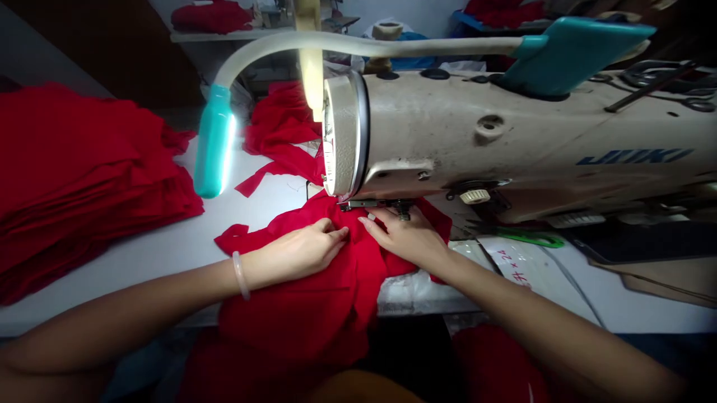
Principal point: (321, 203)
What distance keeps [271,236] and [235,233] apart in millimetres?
63

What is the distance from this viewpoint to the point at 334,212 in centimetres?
31.6

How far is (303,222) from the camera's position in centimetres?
30.0

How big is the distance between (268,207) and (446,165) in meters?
0.285

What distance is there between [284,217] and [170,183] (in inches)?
7.66

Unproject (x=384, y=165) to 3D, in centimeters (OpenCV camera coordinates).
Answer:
(3.8, -3.0, 10.5)

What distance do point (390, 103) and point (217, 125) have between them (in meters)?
0.099

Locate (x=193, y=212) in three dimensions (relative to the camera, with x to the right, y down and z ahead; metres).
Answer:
(-0.223, 0.021, 0.307)

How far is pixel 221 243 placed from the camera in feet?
0.902

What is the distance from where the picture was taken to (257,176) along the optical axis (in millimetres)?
368

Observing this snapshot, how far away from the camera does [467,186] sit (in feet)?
0.407

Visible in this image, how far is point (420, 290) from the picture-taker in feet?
0.817

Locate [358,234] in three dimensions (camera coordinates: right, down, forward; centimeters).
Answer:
(6.1, 6.7, 28.4)

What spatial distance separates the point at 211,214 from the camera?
1.059 ft

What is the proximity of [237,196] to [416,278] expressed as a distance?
1.178 feet

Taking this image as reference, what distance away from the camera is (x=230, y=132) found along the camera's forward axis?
1.451 ft

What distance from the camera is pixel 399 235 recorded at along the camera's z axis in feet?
0.743
